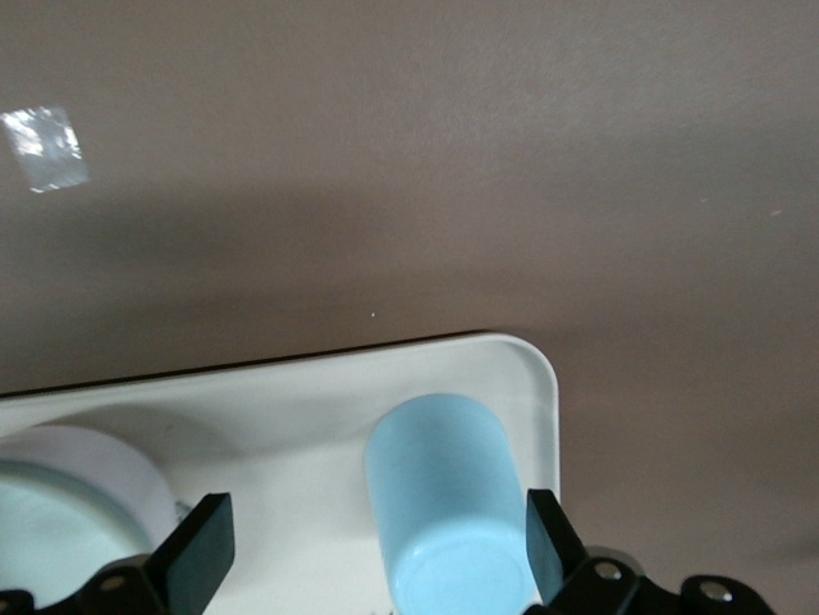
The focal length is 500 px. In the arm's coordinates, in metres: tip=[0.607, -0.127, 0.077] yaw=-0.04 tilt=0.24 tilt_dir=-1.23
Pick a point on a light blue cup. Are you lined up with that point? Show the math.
Light blue cup: pixel (442, 477)
Spot straight below the gripper: (376, 390)
Gap right in the image ≈ 0.025 m
Gap up in the image ≈ -0.013 m
Image right, in the arm's axes = (cos(yaw), sin(yaw)) = (cos(-0.04), sin(-0.04)) = (0.999, -0.040)
Image up, in the arm's axes = (-sin(yaw), cos(yaw)) = (0.040, 0.999)
Move = gap right * image right + gap up * image up = 0.025 * (0.999, -0.040) + (-0.013) * (0.040, 0.999) = (0.024, -0.014) m
New position = tip + move = (0.607, -0.127) + (0.024, -0.014) = (0.631, -0.141) m
Distance to move = sqrt(0.024^2 + (-0.014)^2) = 0.028 m
Lined up (within 0.02 m)? 0.028 >= 0.02, so no
